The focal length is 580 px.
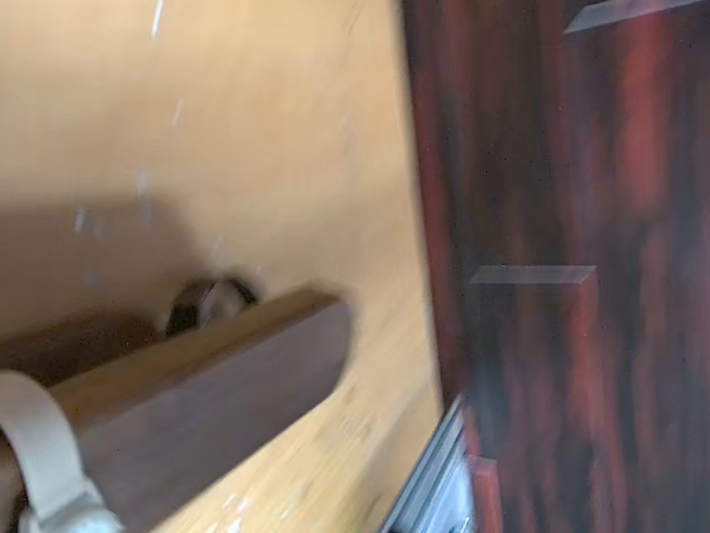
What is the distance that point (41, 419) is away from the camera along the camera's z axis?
0.121 meters

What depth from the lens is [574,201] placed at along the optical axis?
2.039 feet

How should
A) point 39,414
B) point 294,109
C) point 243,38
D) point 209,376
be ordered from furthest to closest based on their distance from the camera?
point 294,109, point 243,38, point 209,376, point 39,414

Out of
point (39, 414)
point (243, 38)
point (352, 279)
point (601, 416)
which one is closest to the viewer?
point (39, 414)

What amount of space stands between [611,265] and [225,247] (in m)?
0.429

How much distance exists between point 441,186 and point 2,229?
518 millimetres

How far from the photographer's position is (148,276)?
0.271 metres

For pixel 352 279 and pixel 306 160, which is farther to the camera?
pixel 352 279

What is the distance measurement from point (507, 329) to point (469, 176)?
160mm

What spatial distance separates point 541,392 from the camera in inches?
26.95

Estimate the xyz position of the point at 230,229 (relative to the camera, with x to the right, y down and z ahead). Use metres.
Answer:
(-0.074, -0.021, 0.334)

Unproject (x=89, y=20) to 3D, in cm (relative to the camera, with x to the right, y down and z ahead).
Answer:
(-11.9, -10.4, 23.8)

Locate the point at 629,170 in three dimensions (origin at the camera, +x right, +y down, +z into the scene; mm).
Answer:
(240, -84, 599)

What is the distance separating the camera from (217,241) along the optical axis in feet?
1.060

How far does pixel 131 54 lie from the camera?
0.261 meters

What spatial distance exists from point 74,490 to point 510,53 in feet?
1.888

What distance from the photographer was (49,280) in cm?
21.7

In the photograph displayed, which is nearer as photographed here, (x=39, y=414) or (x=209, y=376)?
(x=39, y=414)

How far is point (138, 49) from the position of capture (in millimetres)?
266

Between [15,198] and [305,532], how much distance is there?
30.1 cm

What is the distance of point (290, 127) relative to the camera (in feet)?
1.320

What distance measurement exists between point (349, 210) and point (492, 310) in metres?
0.255

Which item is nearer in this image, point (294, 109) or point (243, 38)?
point (243, 38)
